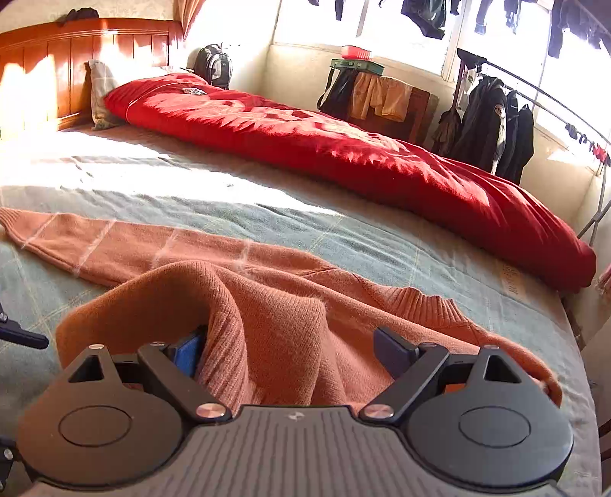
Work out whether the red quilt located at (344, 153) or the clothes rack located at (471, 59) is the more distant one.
clothes rack
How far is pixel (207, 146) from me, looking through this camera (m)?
0.726
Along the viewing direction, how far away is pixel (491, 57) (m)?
1.345
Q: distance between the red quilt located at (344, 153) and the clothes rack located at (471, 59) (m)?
1.308
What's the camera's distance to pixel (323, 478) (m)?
0.037
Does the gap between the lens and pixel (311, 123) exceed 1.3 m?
no
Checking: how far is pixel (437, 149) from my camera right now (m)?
1.593
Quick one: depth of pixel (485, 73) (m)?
1.112
